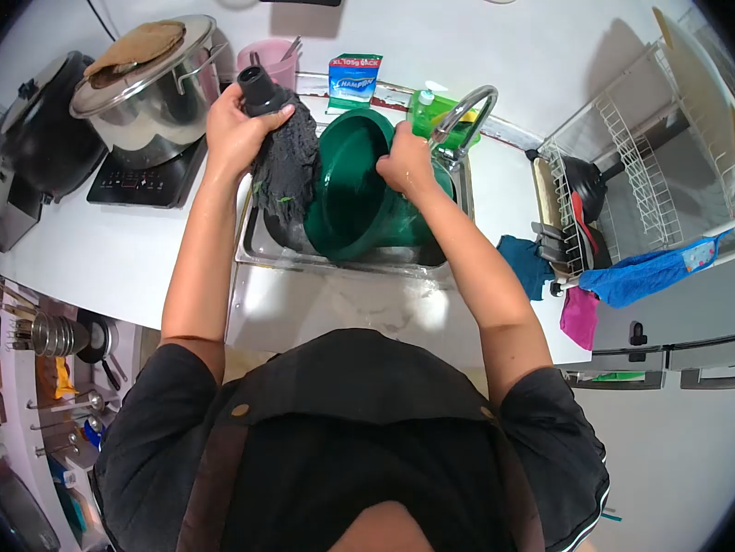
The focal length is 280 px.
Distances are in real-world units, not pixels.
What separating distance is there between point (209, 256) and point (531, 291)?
59.4 cm

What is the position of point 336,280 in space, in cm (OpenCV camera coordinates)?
(-5.4, 0.8, 48.6)

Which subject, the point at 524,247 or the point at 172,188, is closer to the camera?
the point at 172,188

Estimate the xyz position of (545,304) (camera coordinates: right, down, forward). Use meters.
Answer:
(0.406, 0.064, 0.545)

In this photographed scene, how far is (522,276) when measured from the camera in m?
0.539

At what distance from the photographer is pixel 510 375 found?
9.95 inches

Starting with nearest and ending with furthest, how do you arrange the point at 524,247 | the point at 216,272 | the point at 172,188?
the point at 216,272 → the point at 172,188 → the point at 524,247

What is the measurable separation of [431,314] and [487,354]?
7.51 inches

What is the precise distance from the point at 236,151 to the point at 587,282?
575 millimetres

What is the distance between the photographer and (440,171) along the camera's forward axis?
21.44 inches

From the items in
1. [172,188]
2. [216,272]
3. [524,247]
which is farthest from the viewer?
[524,247]

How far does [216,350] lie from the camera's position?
290 mm

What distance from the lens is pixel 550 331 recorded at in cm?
53.3

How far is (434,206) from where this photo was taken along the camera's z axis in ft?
1.087

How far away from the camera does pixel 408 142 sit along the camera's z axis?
1.126ft

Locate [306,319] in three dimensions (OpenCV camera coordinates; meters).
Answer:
(-0.102, 0.072, 0.461)

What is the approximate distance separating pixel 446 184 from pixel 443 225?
0.830 ft

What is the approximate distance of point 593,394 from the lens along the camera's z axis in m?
0.919

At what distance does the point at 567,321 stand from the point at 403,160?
540 mm

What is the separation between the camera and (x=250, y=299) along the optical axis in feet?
1.478

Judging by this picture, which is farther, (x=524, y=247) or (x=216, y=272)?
(x=524, y=247)

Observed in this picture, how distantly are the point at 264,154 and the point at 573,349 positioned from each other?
29.27 inches
